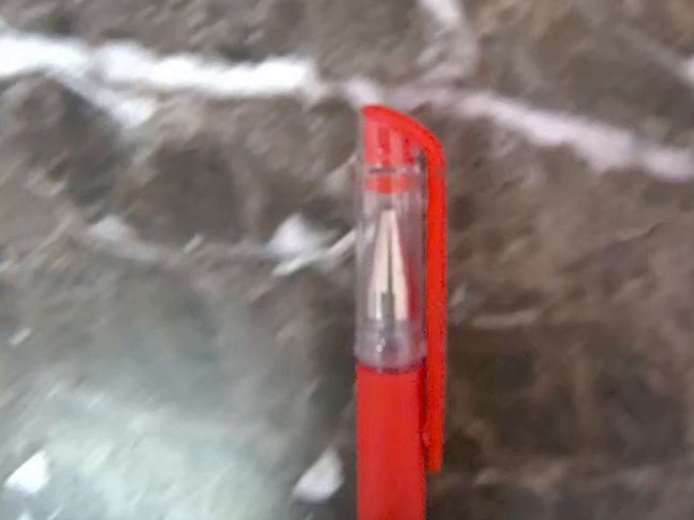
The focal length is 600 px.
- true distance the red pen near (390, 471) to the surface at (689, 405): 5.1 centimetres
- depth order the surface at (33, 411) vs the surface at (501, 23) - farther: the surface at (33, 411)
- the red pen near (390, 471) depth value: 9.2 centimetres
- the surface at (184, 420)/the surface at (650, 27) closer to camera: the surface at (650, 27)
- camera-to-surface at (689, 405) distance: 10.0 centimetres
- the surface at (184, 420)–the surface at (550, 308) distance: 6.6 centimetres
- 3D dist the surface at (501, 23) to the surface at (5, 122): 8.5 centimetres
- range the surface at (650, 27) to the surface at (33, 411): 12.1 centimetres
